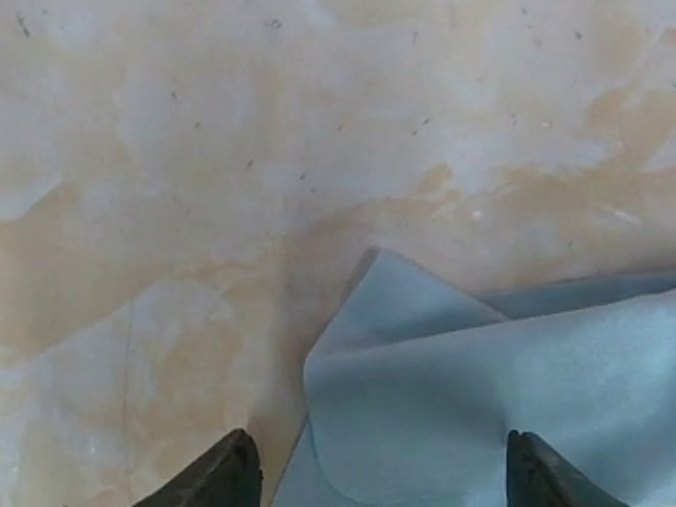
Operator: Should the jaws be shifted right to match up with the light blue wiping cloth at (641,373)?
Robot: Yes.
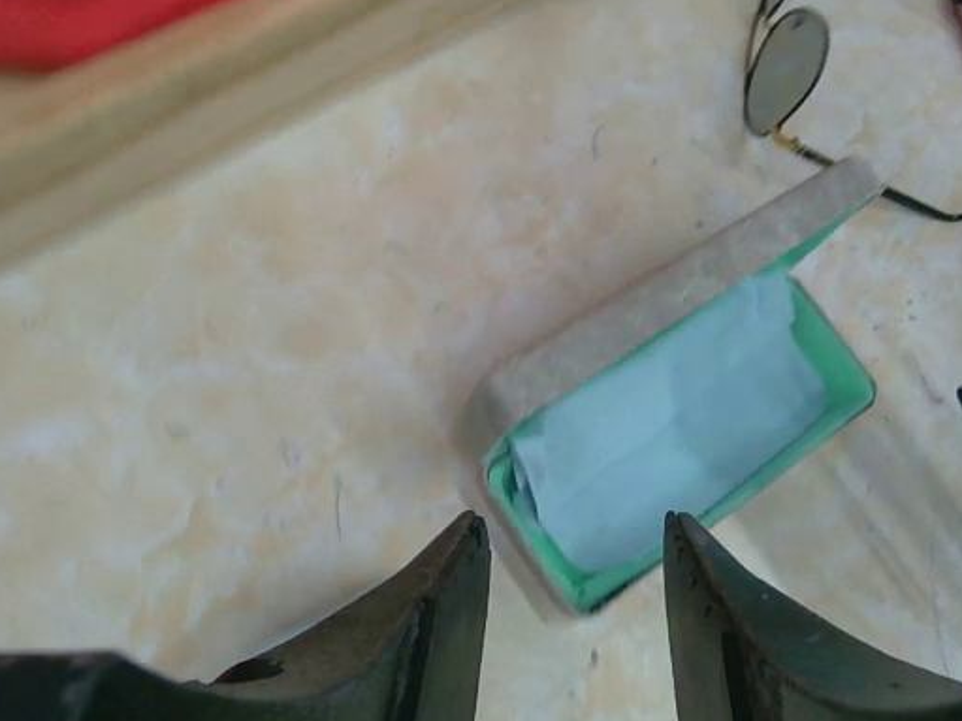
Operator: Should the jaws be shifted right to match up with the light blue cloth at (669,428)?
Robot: Yes.
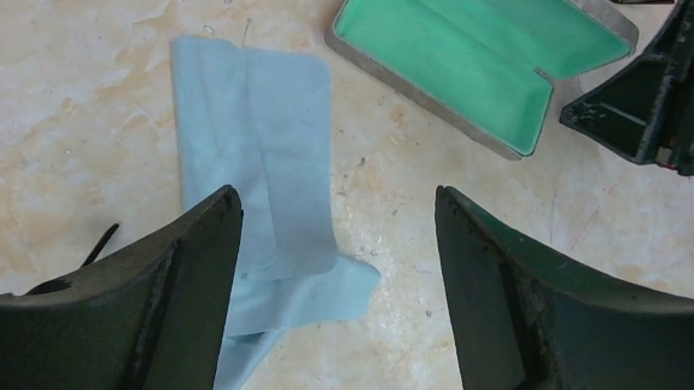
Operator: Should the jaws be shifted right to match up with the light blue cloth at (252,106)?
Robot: No.
